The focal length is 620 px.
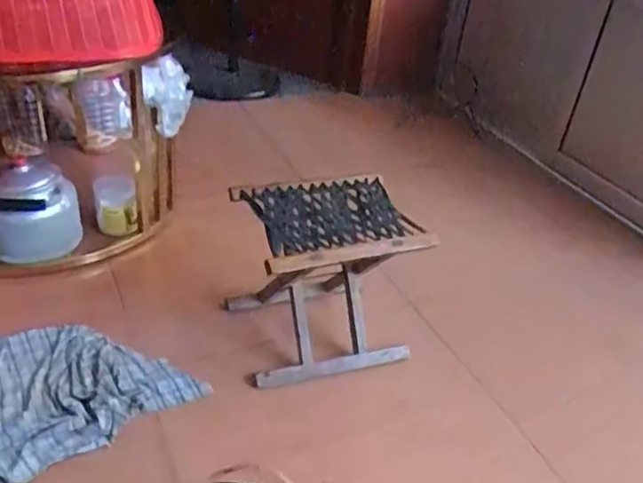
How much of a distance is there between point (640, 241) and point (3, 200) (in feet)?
5.321

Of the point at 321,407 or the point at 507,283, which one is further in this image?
the point at 507,283

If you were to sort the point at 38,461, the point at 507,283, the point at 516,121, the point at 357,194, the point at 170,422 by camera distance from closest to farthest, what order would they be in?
the point at 38,461 < the point at 170,422 < the point at 357,194 < the point at 507,283 < the point at 516,121

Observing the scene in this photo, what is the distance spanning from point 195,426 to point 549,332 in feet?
3.010

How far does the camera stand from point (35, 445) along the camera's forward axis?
98.3 centimetres

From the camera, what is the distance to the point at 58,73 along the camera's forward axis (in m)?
1.078

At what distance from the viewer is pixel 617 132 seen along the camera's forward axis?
6.033ft

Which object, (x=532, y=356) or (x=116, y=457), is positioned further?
(x=532, y=356)

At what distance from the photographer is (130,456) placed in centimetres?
104.9

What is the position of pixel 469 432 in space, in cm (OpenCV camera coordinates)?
(27.0, 35.0, 113.3)

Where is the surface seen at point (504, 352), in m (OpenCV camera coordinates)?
(0.415, 0.252, 1.401)

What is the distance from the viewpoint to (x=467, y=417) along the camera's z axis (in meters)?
1.165

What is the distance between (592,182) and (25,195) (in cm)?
156.4

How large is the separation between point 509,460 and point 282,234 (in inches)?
22.46

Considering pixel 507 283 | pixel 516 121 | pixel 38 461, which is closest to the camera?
pixel 38 461

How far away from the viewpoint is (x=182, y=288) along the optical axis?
1341 millimetres

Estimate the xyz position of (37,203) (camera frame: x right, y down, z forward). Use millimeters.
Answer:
(-568, -76, 1240)

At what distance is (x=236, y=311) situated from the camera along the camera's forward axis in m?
1.312

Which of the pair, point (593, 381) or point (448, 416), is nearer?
point (448, 416)

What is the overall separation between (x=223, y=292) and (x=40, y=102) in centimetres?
78.2

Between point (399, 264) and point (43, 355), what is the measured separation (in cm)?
80.1

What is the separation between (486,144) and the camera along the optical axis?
7.098 ft

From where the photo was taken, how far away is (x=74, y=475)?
1032 millimetres
